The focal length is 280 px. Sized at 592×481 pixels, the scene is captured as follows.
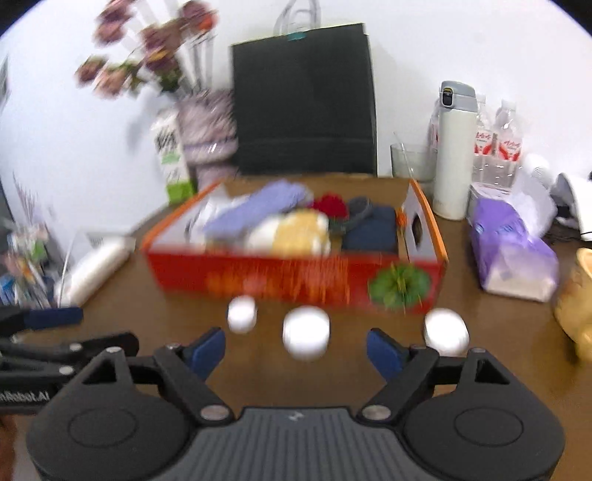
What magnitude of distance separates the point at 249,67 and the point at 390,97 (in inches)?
10.58

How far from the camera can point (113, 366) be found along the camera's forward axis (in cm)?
7.0

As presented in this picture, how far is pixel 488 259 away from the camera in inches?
10.22

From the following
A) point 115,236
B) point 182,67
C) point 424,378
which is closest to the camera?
point 424,378

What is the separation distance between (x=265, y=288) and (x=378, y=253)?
0.461ft

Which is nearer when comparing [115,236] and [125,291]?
[125,291]

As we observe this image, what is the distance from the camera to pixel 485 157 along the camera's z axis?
0.398 meters

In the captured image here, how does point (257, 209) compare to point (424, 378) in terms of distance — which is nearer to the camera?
point (424, 378)

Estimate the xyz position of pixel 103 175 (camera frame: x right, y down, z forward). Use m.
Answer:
(-0.708, -0.333, 0.778)

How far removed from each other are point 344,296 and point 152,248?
0.215 m

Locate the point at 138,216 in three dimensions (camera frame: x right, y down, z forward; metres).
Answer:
(-0.560, -0.177, 0.839)

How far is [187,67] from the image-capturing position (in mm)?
391

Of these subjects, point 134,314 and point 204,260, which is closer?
point 204,260

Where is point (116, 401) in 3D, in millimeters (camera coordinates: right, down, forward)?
(-45, 33, 51)

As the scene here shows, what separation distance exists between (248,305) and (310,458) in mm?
243

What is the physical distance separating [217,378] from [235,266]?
0.353 ft

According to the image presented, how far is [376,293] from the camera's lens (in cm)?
24.7

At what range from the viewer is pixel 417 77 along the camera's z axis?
395 mm

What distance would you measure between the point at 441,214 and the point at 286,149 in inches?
11.63

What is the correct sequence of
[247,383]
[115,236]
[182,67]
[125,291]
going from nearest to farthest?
[247,383] → [125,291] → [182,67] → [115,236]

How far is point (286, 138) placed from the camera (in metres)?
0.448

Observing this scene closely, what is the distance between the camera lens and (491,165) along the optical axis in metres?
0.401

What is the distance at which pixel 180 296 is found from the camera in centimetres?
31.7
